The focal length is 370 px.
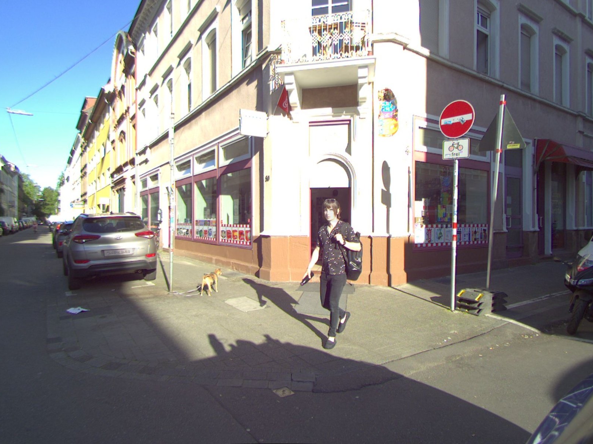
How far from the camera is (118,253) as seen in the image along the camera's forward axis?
7713 millimetres

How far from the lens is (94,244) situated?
7.46 meters

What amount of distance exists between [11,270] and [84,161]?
142ft

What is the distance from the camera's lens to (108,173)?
31.2m

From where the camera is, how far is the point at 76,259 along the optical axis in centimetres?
734

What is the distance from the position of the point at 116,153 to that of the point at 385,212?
24.6 meters

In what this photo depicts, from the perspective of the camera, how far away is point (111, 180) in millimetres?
28424

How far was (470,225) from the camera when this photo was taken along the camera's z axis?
32.4ft

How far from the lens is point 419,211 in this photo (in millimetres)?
8705

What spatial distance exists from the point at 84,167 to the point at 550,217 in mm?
51743

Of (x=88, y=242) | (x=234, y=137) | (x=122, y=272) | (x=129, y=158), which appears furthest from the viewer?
(x=129, y=158)

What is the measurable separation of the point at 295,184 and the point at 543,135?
8.81m

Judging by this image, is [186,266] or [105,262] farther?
[186,266]

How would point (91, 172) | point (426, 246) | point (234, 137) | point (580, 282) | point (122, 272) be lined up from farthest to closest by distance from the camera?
point (91, 172) > point (234, 137) > point (426, 246) > point (122, 272) > point (580, 282)

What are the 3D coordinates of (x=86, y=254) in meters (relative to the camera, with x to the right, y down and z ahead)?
(-4.36, 0.65, 7.38)

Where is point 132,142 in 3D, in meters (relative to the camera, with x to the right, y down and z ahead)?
(-9.97, -4.64, 21.75)

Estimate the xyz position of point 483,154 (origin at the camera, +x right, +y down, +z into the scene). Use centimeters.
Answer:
(496, -173, 1008)

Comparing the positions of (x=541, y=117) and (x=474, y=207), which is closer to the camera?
(x=474, y=207)

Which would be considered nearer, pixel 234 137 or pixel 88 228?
pixel 88 228

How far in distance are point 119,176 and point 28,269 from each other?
1486cm

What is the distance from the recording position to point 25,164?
4611cm

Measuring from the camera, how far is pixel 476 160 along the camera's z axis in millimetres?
9929

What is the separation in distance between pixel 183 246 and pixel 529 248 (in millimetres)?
11718
